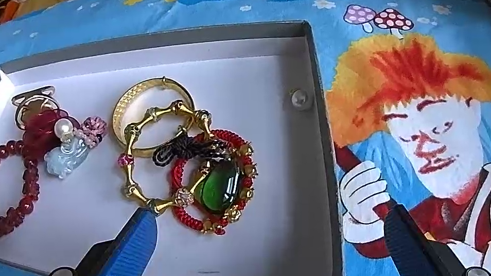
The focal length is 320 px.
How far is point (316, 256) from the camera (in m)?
0.156
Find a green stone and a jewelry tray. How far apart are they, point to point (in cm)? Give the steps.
Green stone: pixel (218, 191), depth: about 17.0 cm
Jewelry tray: pixel (242, 72), depth: about 22.6 cm
Gap across the image: about 7.5 cm
Depth gap = 22.6 - 17.0 = 5.6 cm
Total distance = sqrt(gap across the image^2 + depth gap^2) = sqrt(7.5^2 + 5.6^2) = 9.4 cm
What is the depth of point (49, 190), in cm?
18.0
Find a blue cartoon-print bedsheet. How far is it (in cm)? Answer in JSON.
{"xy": [442, 121], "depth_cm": 20.1}
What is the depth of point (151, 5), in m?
0.276
